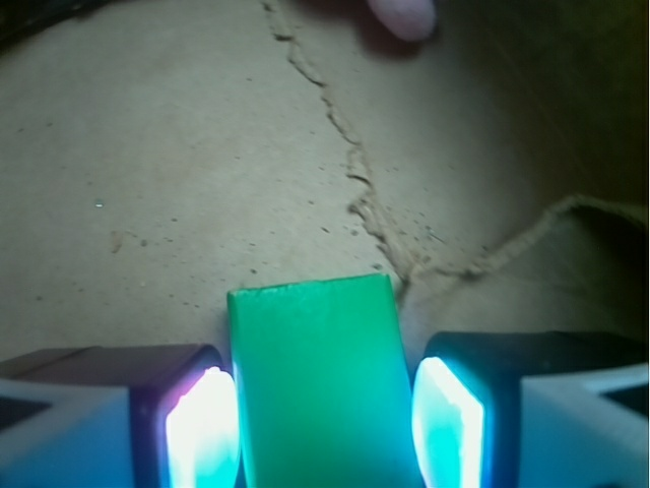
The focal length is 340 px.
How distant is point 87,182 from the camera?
7.4 centimetres

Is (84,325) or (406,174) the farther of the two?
(406,174)

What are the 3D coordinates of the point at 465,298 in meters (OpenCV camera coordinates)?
(0.038, 0.012, 0.080)

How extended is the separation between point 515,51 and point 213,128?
9.9 centimetres

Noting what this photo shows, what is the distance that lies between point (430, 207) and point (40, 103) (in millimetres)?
102

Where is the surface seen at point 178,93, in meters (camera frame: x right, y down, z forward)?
(-0.033, -0.039, 0.083)

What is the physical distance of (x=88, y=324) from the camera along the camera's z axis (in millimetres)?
67

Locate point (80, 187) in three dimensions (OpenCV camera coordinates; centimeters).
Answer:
(-5.1, -1.4, 7.3)

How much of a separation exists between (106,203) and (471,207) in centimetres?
9.2

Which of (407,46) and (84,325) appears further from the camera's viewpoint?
(407,46)

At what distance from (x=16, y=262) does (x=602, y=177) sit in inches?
6.17

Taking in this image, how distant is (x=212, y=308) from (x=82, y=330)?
27mm

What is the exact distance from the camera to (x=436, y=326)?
77mm

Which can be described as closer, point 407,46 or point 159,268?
point 159,268

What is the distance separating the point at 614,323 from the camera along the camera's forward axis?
0.082 m

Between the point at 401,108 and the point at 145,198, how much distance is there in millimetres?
73

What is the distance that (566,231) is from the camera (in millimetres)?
86

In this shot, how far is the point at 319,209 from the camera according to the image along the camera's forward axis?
0.271 ft

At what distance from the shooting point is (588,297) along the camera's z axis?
3.26 inches

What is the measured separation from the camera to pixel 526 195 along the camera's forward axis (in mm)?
94

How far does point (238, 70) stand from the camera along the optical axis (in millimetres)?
88
